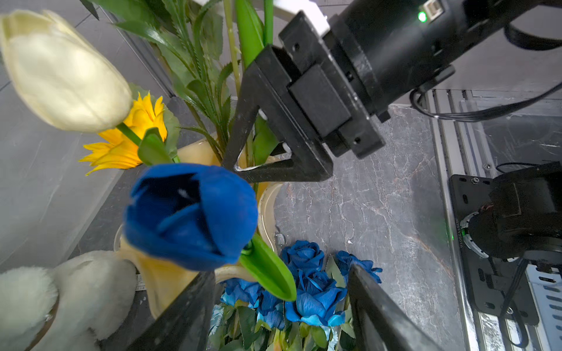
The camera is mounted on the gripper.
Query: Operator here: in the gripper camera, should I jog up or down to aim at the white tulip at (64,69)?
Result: Up.
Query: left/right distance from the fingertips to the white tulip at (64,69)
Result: Left: 3.3 inches.
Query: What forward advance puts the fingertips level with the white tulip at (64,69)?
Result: ~0.8 inches.
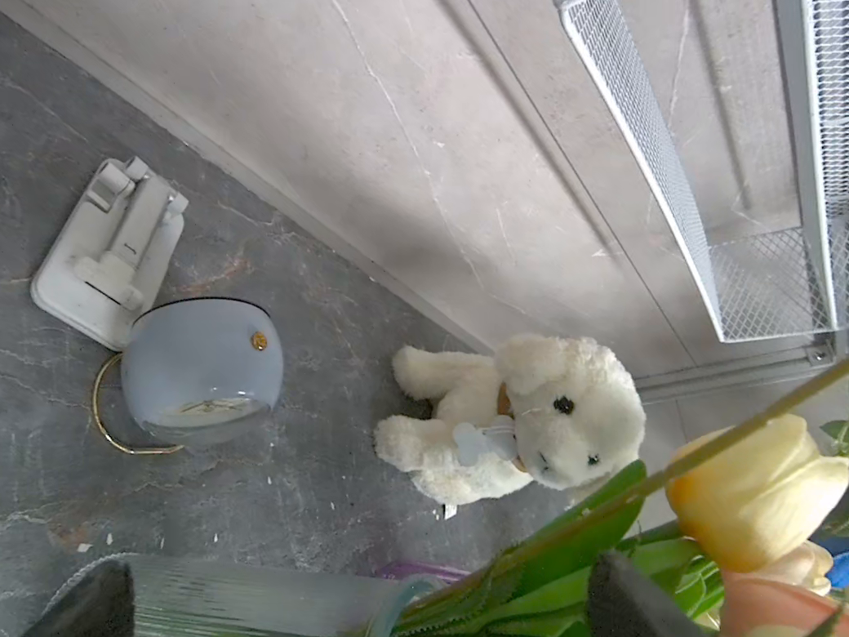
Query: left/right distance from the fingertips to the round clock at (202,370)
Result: Left: 3.2 inches.
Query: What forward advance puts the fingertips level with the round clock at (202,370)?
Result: ~6.7 inches.
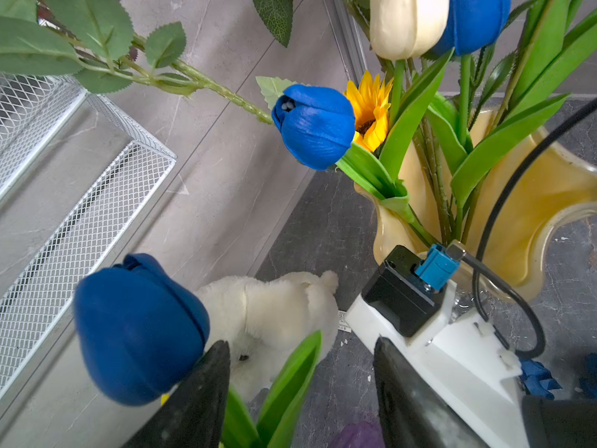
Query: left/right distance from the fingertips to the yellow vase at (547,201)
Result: Right: 6.1 inches.
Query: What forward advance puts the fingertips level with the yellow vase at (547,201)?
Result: ~3.1 inches.
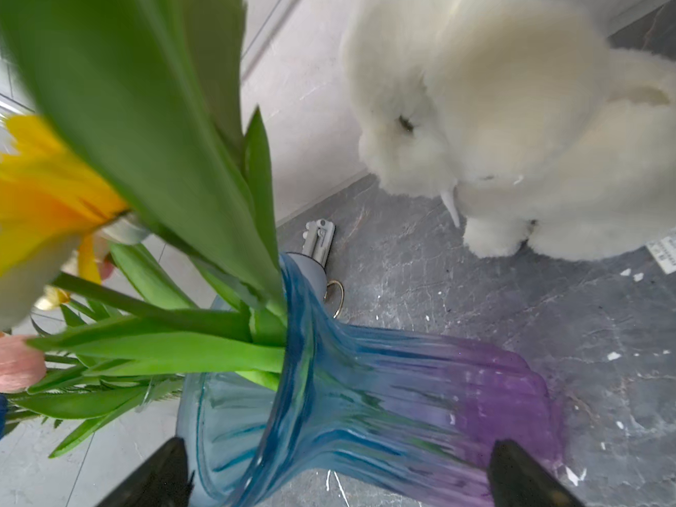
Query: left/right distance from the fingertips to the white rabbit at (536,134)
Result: Right: 2.9 inches.
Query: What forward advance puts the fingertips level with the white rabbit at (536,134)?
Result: ~3.1 inches.
